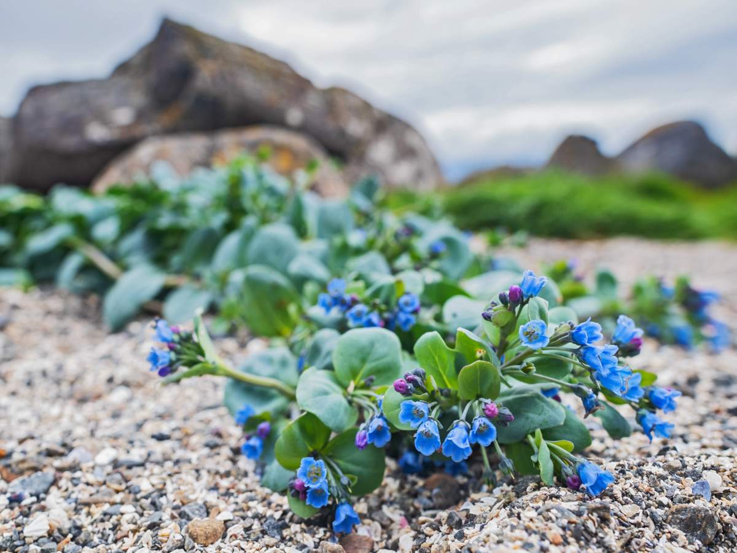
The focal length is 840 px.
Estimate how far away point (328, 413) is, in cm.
28.0
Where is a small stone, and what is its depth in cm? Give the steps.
Pixel: (693, 522)
Edges: (669, 510), (715, 533)
Span in the image = √((715 - 669)² + (533 - 510)²) = 51 px
Actual span ≈ 1.6 cm
Depth = focal length · actual span / span in the image = 840 · 1.6 / 51 = 26.4 cm
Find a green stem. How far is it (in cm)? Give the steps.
Pixel: (257, 380)
Edges: (217, 368), (294, 391)
Span in the image = √((294 - 217)² + (391 - 368)²) = 80 px
Actual span ≈ 3.1 cm
Depth = focal length · actual span / span in the image = 840 · 3.1 / 80 = 32.5 cm
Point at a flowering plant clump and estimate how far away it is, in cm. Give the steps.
Pixel: (432, 392)
Edges: (166, 381), (678, 392)
Span in the image = √((678 - 166)² + (392 - 381)²) = 512 px
Actual span ≈ 17.3 cm
Depth = focal length · actual span / span in the image = 840 · 17.3 / 512 = 28.4 cm
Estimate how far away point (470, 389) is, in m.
0.268
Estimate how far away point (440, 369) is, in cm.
27.7
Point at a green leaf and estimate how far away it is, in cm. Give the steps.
Pixel: (259, 394)
Edges: (232, 414), (291, 352)
Span in the image = √((291 - 232)² + (414 - 352)²) = 86 px
Actual span ≈ 3.3 cm
Depth = focal length · actual span / span in the image = 840 · 3.3 / 86 = 32.2 cm
